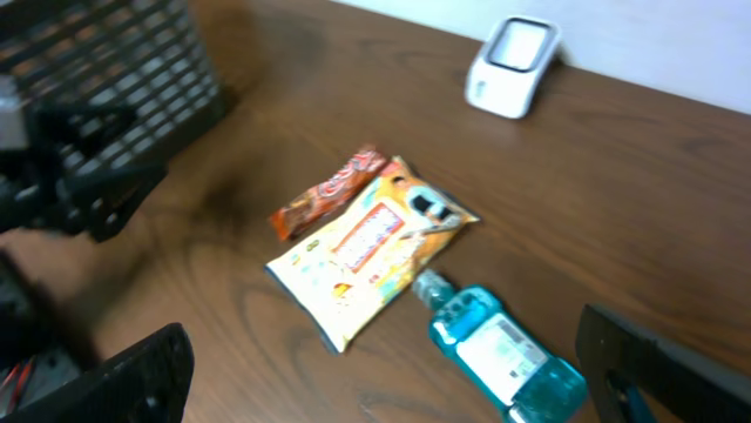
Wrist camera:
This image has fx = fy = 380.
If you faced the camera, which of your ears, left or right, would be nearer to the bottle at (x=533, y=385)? left
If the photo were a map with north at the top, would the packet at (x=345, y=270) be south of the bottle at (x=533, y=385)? no
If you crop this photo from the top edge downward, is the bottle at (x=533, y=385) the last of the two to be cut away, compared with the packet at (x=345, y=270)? yes
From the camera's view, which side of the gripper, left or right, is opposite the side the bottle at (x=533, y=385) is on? left
